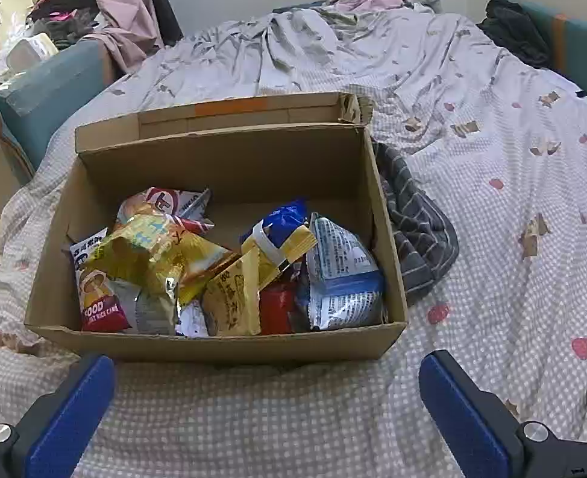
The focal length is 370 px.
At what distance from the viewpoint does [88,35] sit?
30.58 inches

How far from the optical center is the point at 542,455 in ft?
0.183

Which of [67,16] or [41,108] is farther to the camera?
[67,16]

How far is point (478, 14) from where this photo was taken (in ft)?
4.579

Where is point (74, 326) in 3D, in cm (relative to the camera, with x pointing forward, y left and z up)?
(28.9, 19.9, -7.9)

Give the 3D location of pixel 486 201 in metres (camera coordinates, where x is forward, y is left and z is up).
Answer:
(0.401, -0.231, 0.046)

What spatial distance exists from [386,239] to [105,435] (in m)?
0.266

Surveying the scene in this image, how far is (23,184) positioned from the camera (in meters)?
0.560

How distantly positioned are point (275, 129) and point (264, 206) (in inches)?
4.05

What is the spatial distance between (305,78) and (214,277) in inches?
25.36

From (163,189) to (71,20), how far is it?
870 millimetres

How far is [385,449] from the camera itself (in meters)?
0.225

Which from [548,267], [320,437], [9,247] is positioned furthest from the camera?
[9,247]

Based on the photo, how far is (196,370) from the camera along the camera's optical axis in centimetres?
28.4

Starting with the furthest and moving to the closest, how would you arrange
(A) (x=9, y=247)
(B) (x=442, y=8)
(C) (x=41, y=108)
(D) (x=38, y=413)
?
(B) (x=442, y=8), (C) (x=41, y=108), (A) (x=9, y=247), (D) (x=38, y=413)

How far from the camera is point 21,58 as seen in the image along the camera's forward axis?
0.631 metres

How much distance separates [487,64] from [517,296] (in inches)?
27.78

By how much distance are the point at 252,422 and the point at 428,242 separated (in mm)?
218

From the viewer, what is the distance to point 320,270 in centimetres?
26.7

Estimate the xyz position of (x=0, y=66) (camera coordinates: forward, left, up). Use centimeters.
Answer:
(66.8, 75.7, 46.4)

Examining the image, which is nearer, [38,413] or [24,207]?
[38,413]

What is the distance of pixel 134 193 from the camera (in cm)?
37.0

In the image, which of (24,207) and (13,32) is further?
(13,32)
